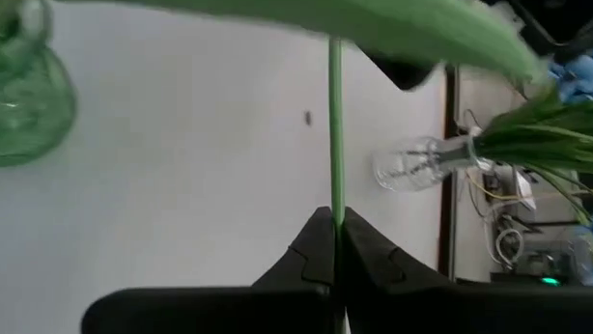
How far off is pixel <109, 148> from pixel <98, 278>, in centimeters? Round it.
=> The distance is about 10 cm.
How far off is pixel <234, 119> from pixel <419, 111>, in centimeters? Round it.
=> The distance is about 36 cm.
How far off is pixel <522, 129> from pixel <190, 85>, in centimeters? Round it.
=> The distance is about 31 cm.
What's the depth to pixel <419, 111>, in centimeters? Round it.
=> Close to 55 cm.
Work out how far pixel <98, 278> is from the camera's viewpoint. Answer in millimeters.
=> Roughly 222 mm from the viewpoint.
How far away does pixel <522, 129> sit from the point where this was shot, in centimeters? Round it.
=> It's roughly 28 cm from the lens.
